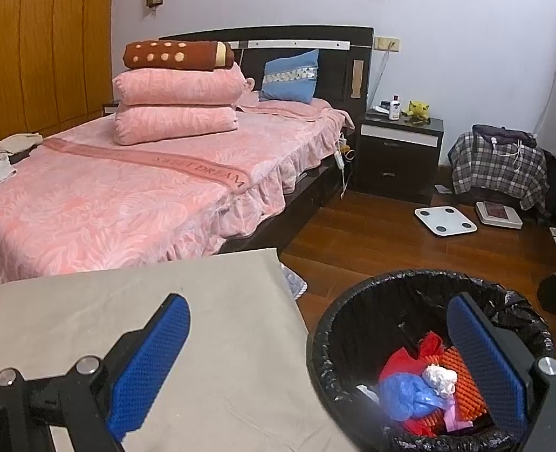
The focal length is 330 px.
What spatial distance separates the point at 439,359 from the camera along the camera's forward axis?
478mm

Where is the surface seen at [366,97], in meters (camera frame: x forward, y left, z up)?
(2.048, -0.579, 0.858)

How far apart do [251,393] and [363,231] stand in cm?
138.0

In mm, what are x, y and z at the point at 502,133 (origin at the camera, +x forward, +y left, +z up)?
(1614, -1347, 555)

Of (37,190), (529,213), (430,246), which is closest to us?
(37,190)

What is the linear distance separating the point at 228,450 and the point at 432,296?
1.326 feet

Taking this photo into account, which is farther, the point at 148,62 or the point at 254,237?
the point at 148,62

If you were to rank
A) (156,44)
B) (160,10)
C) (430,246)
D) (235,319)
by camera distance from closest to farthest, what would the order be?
(235,319), (156,44), (430,246), (160,10)

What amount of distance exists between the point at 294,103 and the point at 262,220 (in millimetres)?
1049

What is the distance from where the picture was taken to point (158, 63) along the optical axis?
1321mm

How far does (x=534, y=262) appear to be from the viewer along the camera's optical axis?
1.308 metres

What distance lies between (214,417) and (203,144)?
1.250m

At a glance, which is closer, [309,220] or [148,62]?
[148,62]

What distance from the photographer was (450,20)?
63.31 inches

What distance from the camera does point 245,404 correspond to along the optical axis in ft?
1.136

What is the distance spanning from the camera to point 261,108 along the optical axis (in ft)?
6.463

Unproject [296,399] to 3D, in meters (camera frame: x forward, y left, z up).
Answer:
(0.351, -0.016, -0.203)

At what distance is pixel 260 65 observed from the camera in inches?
89.78

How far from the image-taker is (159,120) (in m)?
1.407

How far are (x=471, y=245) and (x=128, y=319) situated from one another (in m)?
1.585

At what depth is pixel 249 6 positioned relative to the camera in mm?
2176

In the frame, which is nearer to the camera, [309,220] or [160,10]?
[309,220]

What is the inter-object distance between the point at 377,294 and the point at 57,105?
3517 mm
